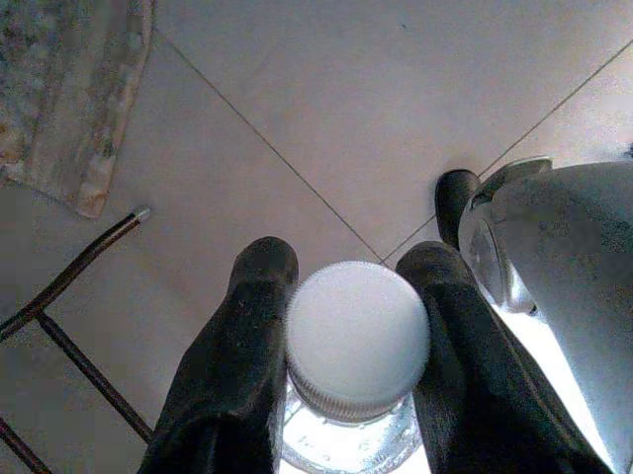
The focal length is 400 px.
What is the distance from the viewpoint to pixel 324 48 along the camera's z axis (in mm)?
578

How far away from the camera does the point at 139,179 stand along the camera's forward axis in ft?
2.198

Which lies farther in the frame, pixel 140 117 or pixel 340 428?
pixel 140 117

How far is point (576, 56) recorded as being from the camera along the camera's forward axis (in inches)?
20.74

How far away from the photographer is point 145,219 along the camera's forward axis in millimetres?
678

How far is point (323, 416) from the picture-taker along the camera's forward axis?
7.4cm

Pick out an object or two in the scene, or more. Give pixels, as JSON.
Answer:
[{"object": "clear bottle", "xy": [348, 416]}]

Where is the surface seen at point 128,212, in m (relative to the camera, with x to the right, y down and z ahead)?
(-0.325, -0.040, 0.680)

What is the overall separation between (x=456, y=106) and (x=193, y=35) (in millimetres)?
407

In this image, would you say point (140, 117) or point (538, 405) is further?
point (140, 117)

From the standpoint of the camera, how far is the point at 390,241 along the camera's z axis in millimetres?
617

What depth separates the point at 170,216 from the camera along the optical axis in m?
0.668

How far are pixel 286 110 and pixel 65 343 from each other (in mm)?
521

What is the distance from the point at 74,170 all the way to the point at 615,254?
30.01 inches

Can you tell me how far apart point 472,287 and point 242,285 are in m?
0.043

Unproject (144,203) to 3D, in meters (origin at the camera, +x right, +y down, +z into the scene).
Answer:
(-0.293, -0.054, 0.674)

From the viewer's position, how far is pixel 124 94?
0.637m

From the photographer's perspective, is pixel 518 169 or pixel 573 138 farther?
pixel 573 138
